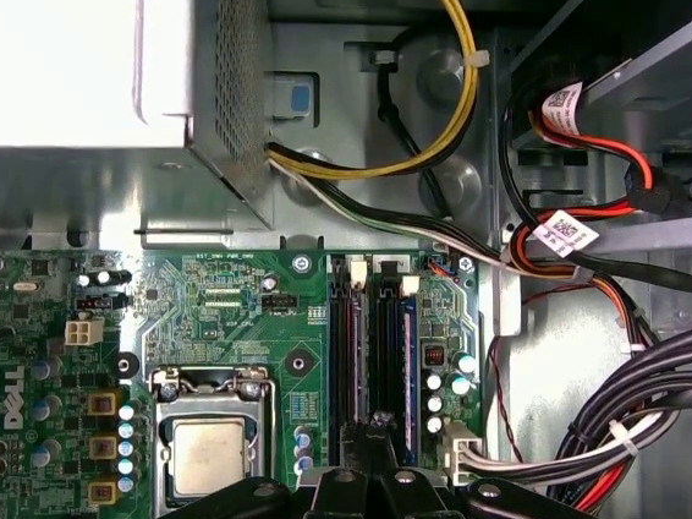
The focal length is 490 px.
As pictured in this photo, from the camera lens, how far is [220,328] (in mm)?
211

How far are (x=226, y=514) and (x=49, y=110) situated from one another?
0.260 ft

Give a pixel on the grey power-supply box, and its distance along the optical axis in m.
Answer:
[70,53], 0.071 m

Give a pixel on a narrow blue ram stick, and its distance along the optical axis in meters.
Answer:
(410, 364), 0.199 meters

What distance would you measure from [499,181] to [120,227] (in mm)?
169

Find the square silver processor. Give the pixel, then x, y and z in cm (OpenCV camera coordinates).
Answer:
(206, 455), at (-5.9, 8.3, 20.3)

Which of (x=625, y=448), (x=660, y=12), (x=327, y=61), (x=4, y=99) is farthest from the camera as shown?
(x=327, y=61)

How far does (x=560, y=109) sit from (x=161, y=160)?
0.138m

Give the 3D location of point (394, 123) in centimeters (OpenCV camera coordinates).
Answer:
(2.3, -6.4, 22.7)

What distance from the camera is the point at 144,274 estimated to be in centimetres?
20.9

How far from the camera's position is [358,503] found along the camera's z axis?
0.094 metres

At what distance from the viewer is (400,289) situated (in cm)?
20.1

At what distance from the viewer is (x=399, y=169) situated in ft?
0.588

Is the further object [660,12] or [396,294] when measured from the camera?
[396,294]

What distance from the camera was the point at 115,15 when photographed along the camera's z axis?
7.1 centimetres

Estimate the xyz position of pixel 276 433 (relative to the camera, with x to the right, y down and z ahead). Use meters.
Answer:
(-0.030, 0.075, 0.209)

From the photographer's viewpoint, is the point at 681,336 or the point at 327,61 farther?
the point at 327,61

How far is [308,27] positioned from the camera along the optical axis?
22.8 cm

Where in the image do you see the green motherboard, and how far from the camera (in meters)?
(229, 309), 0.211 meters

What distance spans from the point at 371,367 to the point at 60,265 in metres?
0.141

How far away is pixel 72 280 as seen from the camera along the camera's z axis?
206 millimetres
